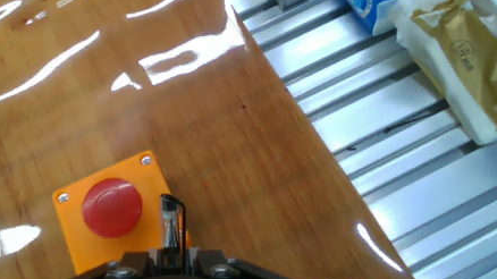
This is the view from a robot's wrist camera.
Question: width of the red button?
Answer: 0.037 m

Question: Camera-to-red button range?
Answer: 0.330 m

